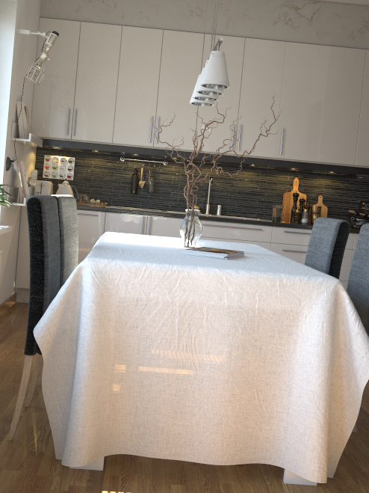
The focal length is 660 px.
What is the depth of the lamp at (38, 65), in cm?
477.2
